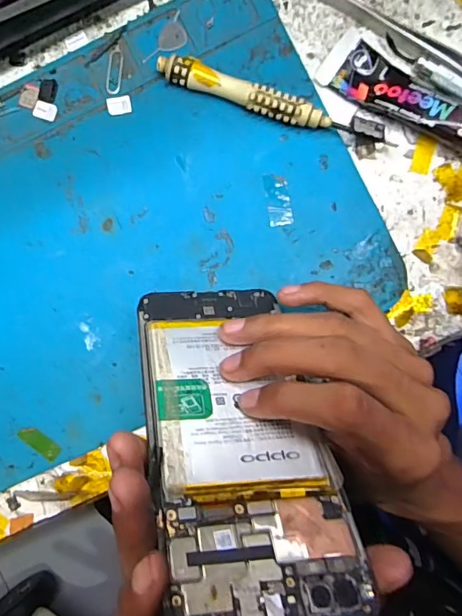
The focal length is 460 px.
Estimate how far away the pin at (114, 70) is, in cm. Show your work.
Edge pixels: (117, 45), (112, 95)
Physical span across the view ≈ 2.8 cm
Span in the image = √((117 − 112)² + (95 − 45)²) = 50 px
Depth = focal length × physical span ÷ span in the image = 460 × 2.8 ÷ 50 = 25.8 cm
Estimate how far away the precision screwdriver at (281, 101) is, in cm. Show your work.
Edge pixels: (156, 62), (385, 142)
Physical span across the view ≈ 12.6 cm
Span in the image = √((385 − 156)² + (142 − 62)²) = 243 px
Depth = focal length × physical span ÷ span in the image = 460 × 12.6 ÷ 243 = 23.9 cm
